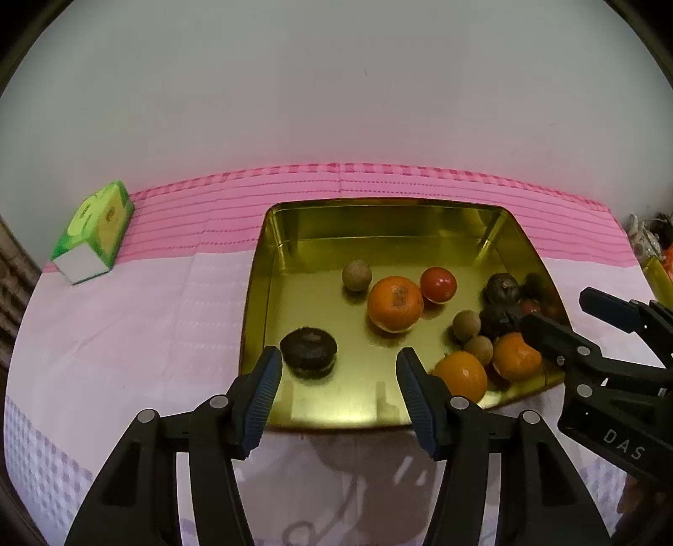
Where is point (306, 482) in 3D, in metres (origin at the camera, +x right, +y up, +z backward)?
(-0.019, -0.126, -0.129)

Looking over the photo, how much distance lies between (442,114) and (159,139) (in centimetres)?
39.1

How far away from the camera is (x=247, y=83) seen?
0.224 meters

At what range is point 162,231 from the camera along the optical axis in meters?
0.265

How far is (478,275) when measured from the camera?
22.2 cm

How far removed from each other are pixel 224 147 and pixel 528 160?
0.452 metres

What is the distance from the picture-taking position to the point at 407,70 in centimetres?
21.5

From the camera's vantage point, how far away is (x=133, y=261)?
238mm

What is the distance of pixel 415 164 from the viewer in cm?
31.9

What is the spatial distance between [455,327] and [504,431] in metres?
0.121

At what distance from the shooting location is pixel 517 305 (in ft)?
0.532

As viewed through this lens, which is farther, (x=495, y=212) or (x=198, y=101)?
(x=198, y=101)

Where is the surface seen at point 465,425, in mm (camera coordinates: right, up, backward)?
(39, -43, -63)

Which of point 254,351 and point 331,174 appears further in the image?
point 331,174

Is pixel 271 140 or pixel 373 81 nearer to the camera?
pixel 373 81

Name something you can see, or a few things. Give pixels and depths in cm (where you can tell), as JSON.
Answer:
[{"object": "green tissue box", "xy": [95, 231]}, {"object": "gold metal tray", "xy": [269, 235], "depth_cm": 20.6}]

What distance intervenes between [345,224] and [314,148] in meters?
0.150

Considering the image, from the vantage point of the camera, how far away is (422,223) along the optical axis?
0.759 feet
